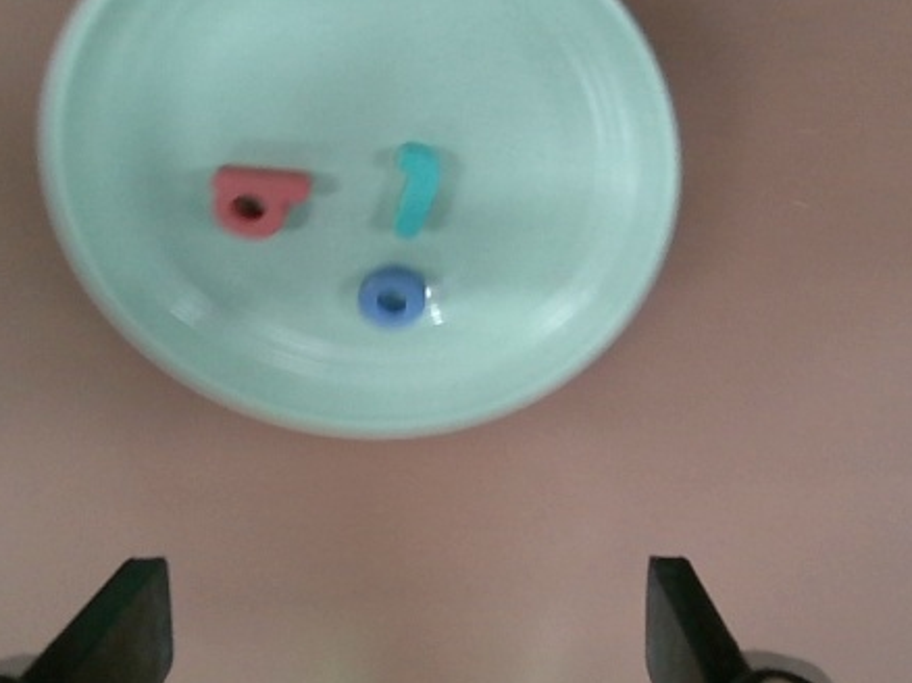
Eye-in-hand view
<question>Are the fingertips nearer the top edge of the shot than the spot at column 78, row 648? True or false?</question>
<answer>True.</answer>
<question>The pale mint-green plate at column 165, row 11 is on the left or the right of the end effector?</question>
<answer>Left.</answer>
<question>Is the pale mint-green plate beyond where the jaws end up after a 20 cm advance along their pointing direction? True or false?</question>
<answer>False.</answer>
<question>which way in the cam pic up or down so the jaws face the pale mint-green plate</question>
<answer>Up.</answer>
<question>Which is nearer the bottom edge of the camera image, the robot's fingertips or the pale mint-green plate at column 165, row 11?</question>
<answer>The robot's fingertips.</answer>
